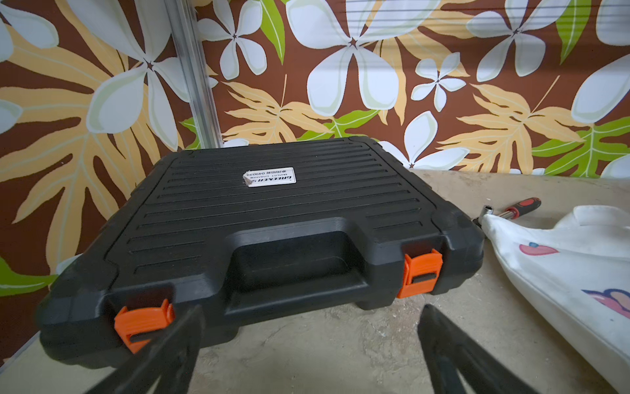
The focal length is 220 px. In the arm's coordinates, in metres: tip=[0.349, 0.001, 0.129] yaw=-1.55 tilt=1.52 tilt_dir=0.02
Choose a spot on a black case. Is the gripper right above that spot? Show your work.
Black case: pixel (267, 252)
Where the gripper would land: (312, 366)
Offset right in the image: about -0.042 m
Offset up in the image: about 0.094 m
Image right, in the arm's axes = (cos(yaw), sin(yaw)) = (cos(-1.55), sin(-1.55)) = (0.021, -1.000)
Image up, in the arm's axes = (-sin(yaw), cos(yaw)) = (1.000, 0.021)
Move = offset right * image right + offset up * image up = -0.042 * (0.021, -1.000) + 0.094 * (1.000, 0.021) = (0.093, 0.044) m
New position = tip + move = (0.349, 0.001) + (0.093, 0.044) = (0.442, 0.045) m
Distance to move = sqrt(0.093^2 + 0.044^2) = 0.103 m
Lined up (within 0.02 m)? 0.103 >= 0.02, so no
